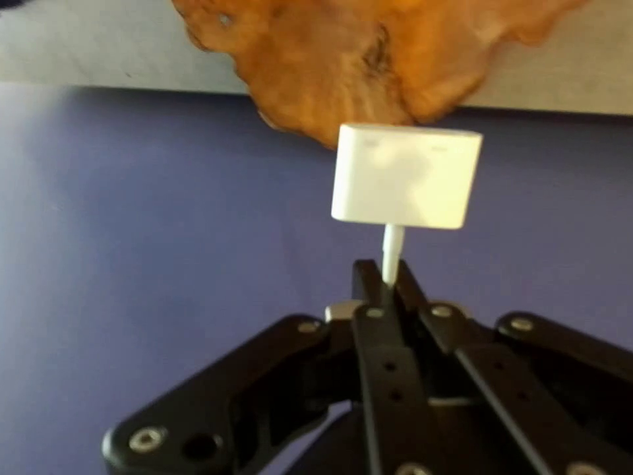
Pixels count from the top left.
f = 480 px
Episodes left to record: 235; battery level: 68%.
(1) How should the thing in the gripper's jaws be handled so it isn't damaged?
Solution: Grip it gently and avoid sharply bending or pulling on the thin cable.
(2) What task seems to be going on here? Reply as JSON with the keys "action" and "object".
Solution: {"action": "holding or moving", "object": "white adapter"}
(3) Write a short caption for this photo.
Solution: Black gripper holding a white adapter by its cable
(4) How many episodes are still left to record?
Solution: There are 235 episodes left to record.
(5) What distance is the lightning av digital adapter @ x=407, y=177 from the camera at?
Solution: Estimated at 13.0 cm.
